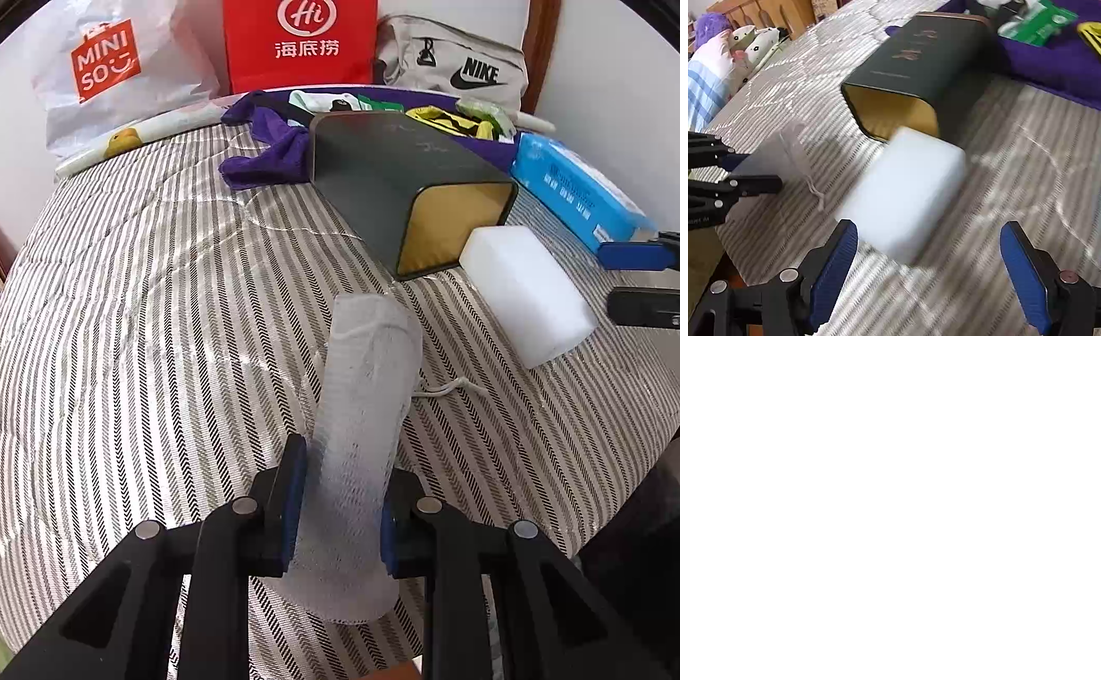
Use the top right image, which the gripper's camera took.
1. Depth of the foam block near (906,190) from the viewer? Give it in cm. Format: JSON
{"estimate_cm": 15.2}
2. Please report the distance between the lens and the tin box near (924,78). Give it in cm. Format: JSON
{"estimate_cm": 15.6}
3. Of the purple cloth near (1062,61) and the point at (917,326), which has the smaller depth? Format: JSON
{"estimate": "point at (917,326)"}
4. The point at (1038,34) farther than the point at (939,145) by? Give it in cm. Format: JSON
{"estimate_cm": 6.5}
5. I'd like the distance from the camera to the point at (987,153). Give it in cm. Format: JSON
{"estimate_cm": 18.8}
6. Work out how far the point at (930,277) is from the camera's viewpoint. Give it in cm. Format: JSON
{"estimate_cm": 15.1}
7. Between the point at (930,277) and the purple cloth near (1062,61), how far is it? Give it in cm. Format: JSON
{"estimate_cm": 20.2}
